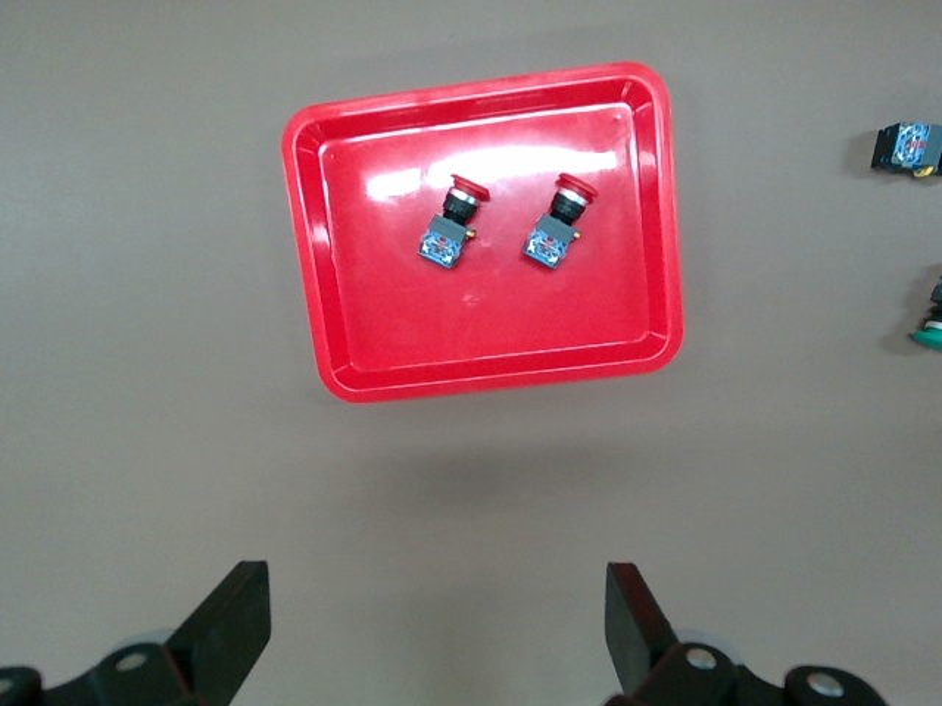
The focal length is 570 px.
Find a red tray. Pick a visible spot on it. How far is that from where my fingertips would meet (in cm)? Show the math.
Where the fingertips would meet: at (439, 574), depth ≈ 16.4 cm
Red tray: at (486, 361), depth ≈ 54.0 cm
Ahead = object depth - fingertip depth = 54.0 - 16.4 = 37.6 cm
Right of the fingertips ≈ 2.1 cm
Down from the fingertips ≈ -6.1 cm
Straight-line distance = √(ahead² + right² + down²) = √(37.6² + 2.1² + (-6.1)²) = 38.1 cm
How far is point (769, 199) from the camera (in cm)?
50.8
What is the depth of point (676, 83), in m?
0.494
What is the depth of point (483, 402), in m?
0.551
